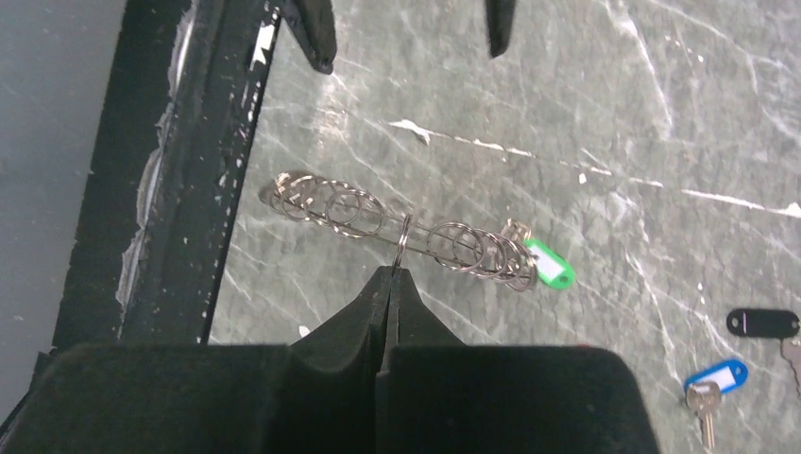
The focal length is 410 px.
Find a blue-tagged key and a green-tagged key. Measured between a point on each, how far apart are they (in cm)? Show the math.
Blue-tagged key: at (726, 373), depth ≈ 30.8 cm
Green-tagged key: at (557, 274), depth ≈ 30.7 cm
Difference across the image ≈ 15.0 cm
Depth difference = 30.8 - 30.7 = 0.1 cm
Distance = √(difference across the image² + depth difference²) = √(15.0² + 0.1²) = 15.0 cm
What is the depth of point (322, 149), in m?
0.32
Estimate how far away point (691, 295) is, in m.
0.31
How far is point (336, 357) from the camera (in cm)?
7.2
